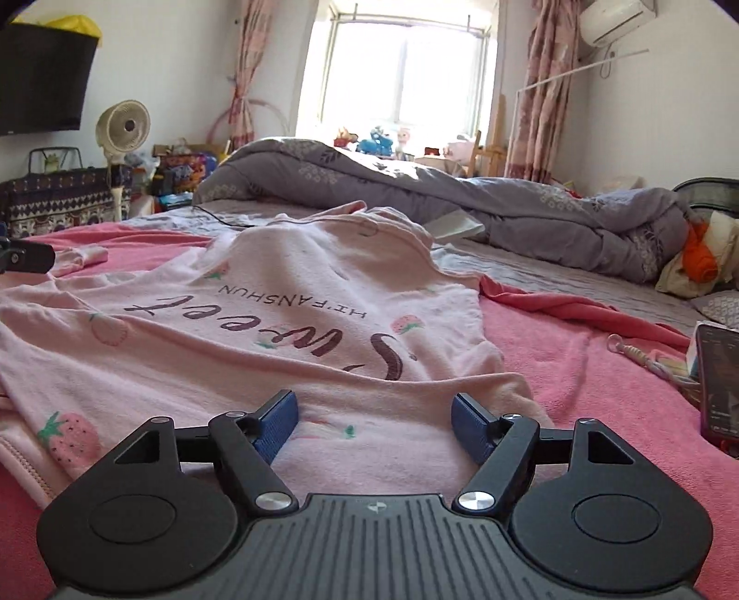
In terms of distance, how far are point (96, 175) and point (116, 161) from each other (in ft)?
0.382

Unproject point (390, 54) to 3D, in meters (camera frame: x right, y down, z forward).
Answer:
(0.122, -2.448, 2.510)

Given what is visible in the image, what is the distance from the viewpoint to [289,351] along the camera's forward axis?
0.675 ft

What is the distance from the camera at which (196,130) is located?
2074 millimetres

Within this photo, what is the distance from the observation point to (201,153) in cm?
176.8

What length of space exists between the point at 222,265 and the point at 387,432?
245mm

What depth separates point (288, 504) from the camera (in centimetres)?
5.6

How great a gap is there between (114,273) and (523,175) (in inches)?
89.50

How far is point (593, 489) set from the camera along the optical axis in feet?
0.173

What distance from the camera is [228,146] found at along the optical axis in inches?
81.43

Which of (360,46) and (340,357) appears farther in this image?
(360,46)

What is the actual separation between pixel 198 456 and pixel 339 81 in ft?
11.299

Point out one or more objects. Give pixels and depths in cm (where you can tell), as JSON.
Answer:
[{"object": "grey duvet", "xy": [462, 203], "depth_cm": 93.8}, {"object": "beaded cord", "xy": [642, 358]}, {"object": "phone", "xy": [721, 379]}]

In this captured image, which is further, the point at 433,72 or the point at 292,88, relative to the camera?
the point at 433,72

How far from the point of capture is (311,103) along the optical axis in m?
2.453

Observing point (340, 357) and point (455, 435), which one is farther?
point (340, 357)

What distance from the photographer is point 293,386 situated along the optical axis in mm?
161

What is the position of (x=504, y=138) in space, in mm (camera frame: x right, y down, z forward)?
(915, -1295, 2117)
